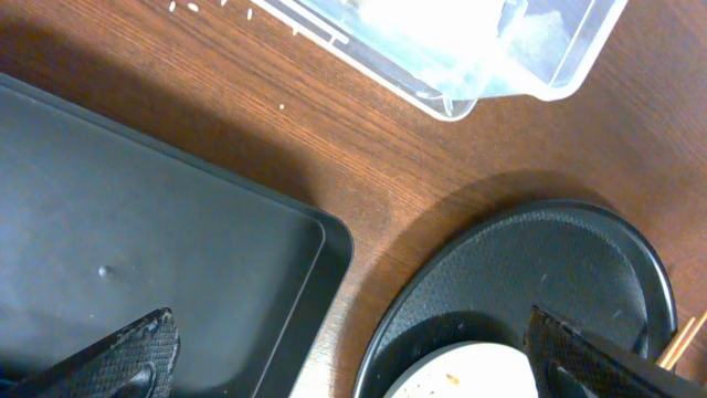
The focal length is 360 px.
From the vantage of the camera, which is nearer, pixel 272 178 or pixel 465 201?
pixel 272 178

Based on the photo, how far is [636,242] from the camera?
1.127ft

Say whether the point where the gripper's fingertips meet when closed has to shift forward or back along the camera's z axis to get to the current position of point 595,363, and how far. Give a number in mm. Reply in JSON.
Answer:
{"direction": "back", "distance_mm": 27}

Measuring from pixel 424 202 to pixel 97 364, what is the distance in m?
0.249

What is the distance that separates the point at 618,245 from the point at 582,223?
0.054m

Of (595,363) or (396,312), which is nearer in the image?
(595,363)

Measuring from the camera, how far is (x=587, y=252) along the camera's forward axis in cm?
34.6

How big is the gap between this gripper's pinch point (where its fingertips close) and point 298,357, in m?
0.174

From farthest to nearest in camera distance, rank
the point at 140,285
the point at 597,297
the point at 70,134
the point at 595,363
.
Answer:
the point at 597,297
the point at 140,285
the point at 70,134
the point at 595,363

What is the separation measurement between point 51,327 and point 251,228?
13.4 cm

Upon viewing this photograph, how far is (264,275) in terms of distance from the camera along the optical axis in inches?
10.15

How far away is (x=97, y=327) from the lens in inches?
8.99

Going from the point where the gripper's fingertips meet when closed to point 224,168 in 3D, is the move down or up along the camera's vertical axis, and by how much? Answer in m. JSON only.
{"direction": "up", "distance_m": 0.055}

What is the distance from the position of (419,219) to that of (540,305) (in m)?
0.157

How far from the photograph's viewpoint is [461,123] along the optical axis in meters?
0.293

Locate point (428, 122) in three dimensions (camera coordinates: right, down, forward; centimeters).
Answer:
(5.8, -6.1, 28.4)

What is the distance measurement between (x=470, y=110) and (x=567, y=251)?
17.3 cm

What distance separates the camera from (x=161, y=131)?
229 millimetres

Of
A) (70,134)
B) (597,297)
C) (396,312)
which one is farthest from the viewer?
(597,297)

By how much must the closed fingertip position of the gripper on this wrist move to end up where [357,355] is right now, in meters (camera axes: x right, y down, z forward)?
(0.003, 0.092, 0.195)

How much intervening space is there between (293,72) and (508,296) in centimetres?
26.5

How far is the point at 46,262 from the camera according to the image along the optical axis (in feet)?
0.708

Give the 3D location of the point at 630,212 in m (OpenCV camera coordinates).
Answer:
(0.283, 0.013, 0.364)

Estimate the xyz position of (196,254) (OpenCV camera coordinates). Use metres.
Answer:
(-0.107, 0.037, 0.241)

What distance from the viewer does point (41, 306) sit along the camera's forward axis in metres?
0.218

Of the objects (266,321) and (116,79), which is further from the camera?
(266,321)

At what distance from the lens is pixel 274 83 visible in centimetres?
24.6
